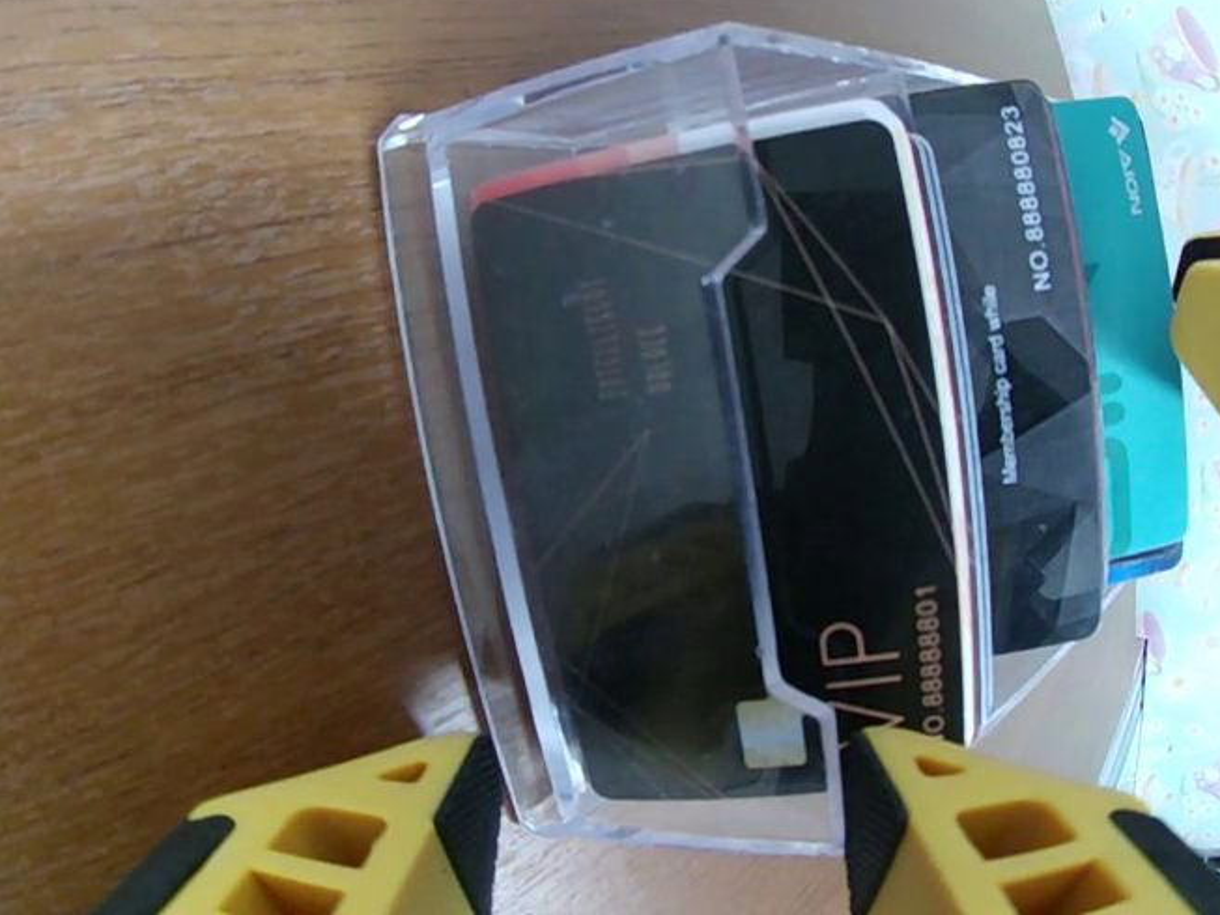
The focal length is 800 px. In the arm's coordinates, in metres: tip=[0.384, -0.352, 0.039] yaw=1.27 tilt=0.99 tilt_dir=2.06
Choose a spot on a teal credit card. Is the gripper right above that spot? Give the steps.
Teal credit card: pixel (1106, 155)
Going straight down, the gripper lands at: (696, 753)
Error right in the picture ≈ 0.051 m
Error up in the picture ≈ 0.085 m
Picture right, in the arm's axes = (cos(yaw), sin(yaw)) = (cos(1.27), sin(1.27)) = (0.296, 0.955)
Picture up, in the arm's axes = (-sin(yaw), cos(yaw)) = (-0.955, 0.296)
Move = error right * picture right + error up * picture up = 0.051 * (0.296, 0.955) + 0.085 * (-0.955, 0.296) = (-0.066, 0.074) m
Target = tip + move = (0.384, -0.352) + (-0.066, 0.074) = (0.318, -0.278) m
Length of the move = sqrt((-0.066)^2 + 0.074^2) = 0.099 m
Lined up (within 0.02 m)? 0.099 >= 0.02, so no
